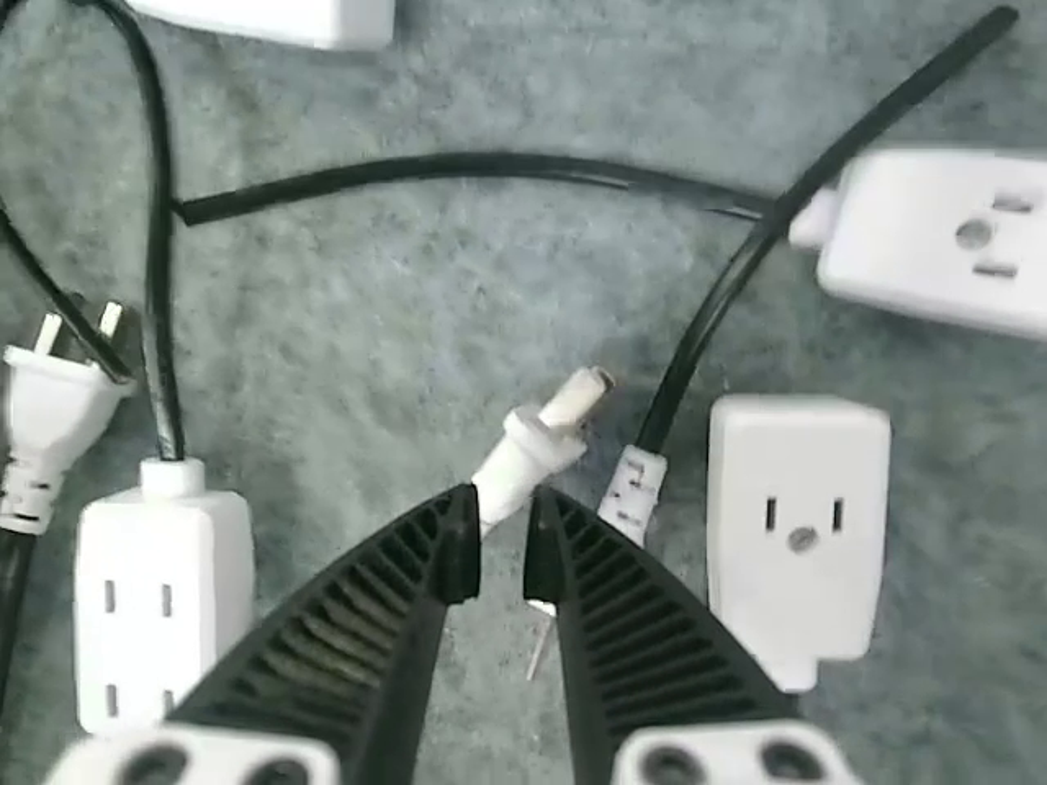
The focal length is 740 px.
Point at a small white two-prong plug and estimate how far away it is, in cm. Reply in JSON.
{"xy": [532, 444], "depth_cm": 15.2}
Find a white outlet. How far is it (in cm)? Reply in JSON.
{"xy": [802, 524], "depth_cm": 14.5}
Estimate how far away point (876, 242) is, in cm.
14.5
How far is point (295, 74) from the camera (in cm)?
18.0
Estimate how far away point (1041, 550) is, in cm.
15.8
